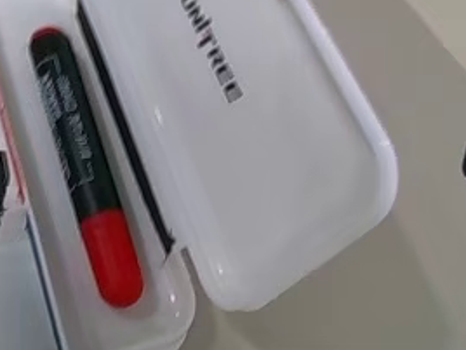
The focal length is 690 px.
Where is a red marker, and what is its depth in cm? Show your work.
Pixel: (84, 168)
Edges: (65, 174), (108, 161)
Span in the image = √((108 - 65)² + (174 - 161)²) = 45 px
Real span ≈ 1.7 cm
Depth = focal length · real span / span in the image = 690 · 1.7 / 45 = 26.1 cm
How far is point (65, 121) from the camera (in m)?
0.26
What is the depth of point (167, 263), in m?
0.25
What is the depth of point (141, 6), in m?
0.28
